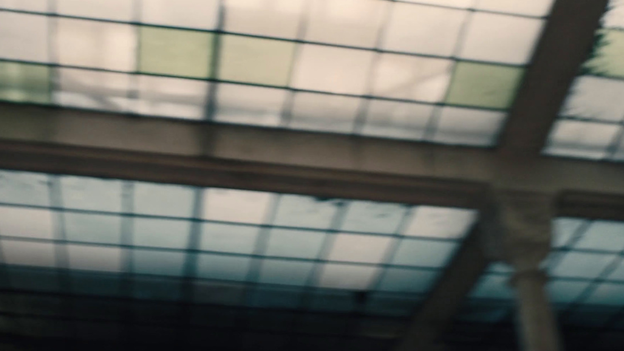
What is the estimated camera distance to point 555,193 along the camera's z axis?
1472cm

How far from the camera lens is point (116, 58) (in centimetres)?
1298

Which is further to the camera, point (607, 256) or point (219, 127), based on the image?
point (607, 256)

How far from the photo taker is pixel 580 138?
14.9 m

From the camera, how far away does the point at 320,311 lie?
20.2m

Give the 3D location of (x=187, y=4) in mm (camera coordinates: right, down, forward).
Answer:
(-2247, -3071, 12290)

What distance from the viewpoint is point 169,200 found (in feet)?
51.4

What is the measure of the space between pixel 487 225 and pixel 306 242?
4537 mm

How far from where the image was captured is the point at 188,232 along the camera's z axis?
16842mm

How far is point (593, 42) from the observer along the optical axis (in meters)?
13.3

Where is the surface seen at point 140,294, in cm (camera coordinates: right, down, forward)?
(-484, 337, 1929)

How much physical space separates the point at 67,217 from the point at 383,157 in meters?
7.59

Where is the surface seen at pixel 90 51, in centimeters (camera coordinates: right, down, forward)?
(-417, -234, 1282)

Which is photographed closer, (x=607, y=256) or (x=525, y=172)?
(x=525, y=172)

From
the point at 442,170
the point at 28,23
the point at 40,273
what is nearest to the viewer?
the point at 28,23

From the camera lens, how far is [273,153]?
14.3 metres

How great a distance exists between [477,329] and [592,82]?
33.0 feet

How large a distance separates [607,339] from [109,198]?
16633 millimetres

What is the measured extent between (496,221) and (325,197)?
3672 mm

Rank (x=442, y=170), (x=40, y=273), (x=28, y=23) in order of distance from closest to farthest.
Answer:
(x=28, y=23)
(x=442, y=170)
(x=40, y=273)

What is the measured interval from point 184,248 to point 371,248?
476cm

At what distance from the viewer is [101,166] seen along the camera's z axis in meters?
14.0

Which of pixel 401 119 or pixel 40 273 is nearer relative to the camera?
pixel 401 119
